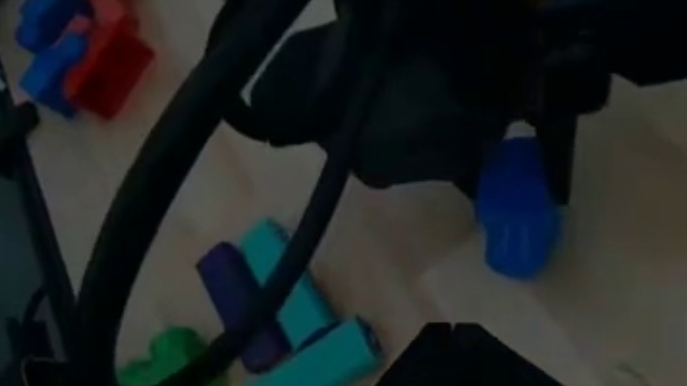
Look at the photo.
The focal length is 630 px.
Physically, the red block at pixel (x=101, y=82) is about 63 millimeters in length.
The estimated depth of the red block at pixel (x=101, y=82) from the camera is 443 millimeters.
